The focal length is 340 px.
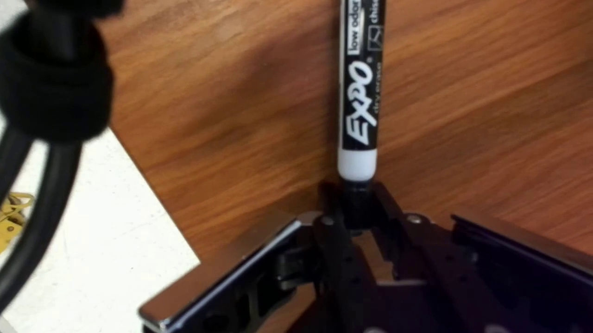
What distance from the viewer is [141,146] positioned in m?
0.159

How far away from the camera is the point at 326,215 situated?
0.429ft

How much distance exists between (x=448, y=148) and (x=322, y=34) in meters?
0.082

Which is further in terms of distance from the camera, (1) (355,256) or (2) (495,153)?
(2) (495,153)

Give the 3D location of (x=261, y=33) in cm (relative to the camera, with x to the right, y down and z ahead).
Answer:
(-1.5, -5.7, 14.5)

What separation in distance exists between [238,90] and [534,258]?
126 mm

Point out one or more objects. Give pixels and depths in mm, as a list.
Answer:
- marker (359, 102): 136 mm

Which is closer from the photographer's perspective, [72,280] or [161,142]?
[161,142]

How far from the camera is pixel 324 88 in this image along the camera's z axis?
154 mm

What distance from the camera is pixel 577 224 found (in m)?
0.182

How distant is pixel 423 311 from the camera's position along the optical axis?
0.084 m

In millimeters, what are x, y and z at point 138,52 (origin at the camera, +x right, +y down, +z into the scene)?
(-68, -50, 146)

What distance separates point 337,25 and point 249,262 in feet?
0.342

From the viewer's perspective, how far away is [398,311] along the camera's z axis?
0.272ft

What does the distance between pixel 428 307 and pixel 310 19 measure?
4.65 inches

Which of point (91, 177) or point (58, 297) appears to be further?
point (58, 297)

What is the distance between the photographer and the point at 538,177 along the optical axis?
17.3 cm

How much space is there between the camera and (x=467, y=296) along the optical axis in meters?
0.080
